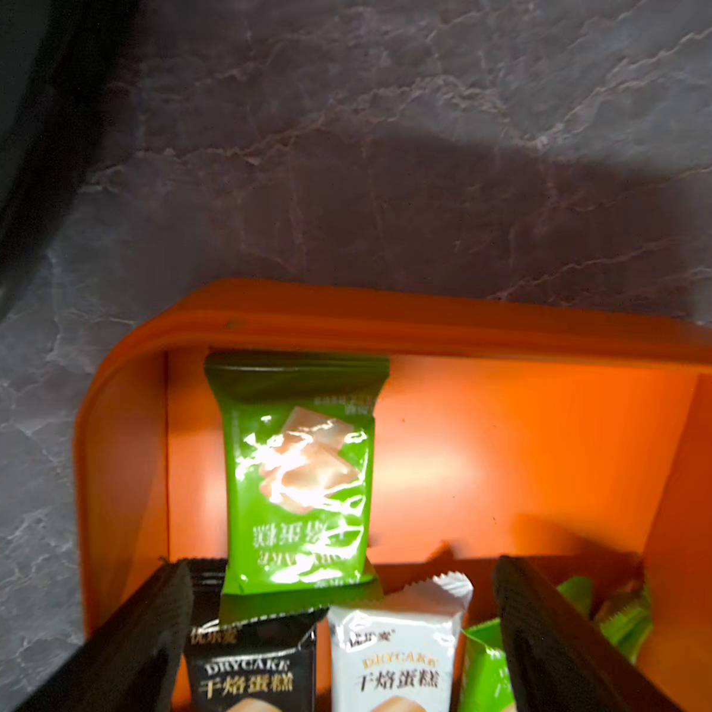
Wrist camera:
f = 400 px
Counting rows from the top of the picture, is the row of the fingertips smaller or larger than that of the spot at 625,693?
Smaller
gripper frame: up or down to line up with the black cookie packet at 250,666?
Down
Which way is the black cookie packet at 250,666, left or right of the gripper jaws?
Left
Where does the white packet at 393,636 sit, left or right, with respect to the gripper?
Right
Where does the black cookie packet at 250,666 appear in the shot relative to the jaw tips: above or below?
Below
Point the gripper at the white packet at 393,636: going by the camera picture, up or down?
Down
